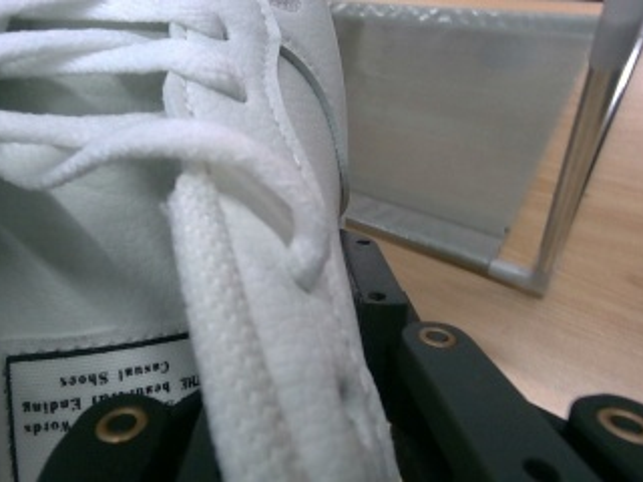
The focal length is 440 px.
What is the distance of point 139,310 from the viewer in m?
0.083

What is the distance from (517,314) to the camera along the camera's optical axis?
11.03 inches

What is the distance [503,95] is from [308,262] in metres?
0.368

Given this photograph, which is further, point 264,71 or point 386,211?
point 386,211

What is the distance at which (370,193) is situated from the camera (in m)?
0.353

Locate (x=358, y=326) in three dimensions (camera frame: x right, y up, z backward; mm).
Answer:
(6, -15, -79)

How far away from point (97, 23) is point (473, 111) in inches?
13.59

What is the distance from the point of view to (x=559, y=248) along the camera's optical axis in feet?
0.801

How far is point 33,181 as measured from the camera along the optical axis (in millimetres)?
71

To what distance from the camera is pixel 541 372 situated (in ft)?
0.852

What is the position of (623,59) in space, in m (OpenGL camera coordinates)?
(0.096, 0.058, -0.147)

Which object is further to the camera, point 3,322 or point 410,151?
point 410,151

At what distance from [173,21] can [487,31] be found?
0.417 metres

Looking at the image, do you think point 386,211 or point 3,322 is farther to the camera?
point 386,211

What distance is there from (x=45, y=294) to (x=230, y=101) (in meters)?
0.052

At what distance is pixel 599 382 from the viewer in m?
0.251

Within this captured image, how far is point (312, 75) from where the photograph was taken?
0.310 feet
